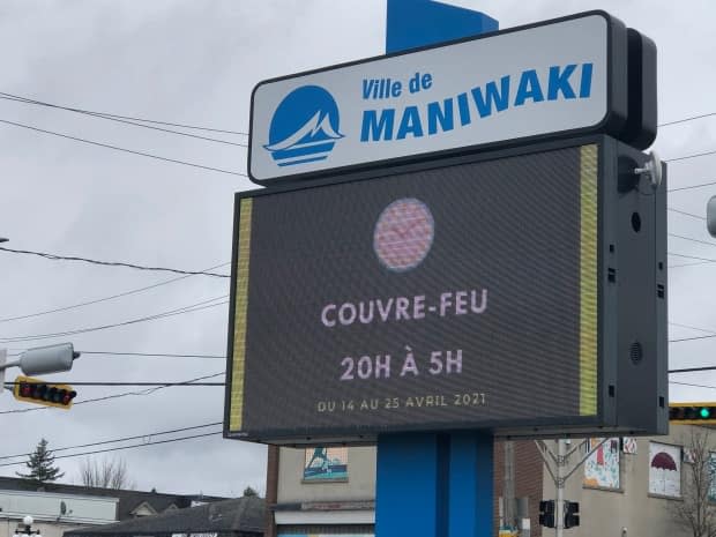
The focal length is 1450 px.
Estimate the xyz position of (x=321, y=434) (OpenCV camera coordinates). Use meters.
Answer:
(-0.35, 1.61, 14.12)

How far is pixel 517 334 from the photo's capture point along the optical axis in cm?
1301

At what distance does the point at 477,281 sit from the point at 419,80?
2512mm

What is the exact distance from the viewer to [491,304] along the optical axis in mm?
13281

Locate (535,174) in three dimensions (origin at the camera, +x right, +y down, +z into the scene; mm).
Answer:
(1631, -861, 13375)

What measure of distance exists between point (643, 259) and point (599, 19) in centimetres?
231

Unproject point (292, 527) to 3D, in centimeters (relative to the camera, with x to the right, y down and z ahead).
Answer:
(-179, 711, 3997)

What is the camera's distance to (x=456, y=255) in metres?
13.6

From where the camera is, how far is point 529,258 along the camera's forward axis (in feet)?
43.2

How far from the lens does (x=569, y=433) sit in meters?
13.2

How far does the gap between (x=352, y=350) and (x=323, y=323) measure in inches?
18.0

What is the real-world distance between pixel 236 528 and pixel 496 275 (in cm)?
3010

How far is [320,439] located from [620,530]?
99.9 ft

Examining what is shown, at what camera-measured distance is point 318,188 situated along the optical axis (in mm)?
14906

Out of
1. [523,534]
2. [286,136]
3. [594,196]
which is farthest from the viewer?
[523,534]

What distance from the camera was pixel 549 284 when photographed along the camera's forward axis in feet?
42.6

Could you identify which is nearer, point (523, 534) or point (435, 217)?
point (435, 217)

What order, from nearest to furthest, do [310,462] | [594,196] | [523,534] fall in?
[594,196]
[523,534]
[310,462]

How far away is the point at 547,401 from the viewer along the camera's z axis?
1273cm

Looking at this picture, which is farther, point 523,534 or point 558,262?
point 523,534

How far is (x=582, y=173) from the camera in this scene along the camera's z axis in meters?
13.1

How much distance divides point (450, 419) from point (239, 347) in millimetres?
2692

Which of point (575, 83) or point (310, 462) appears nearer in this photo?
point (575, 83)
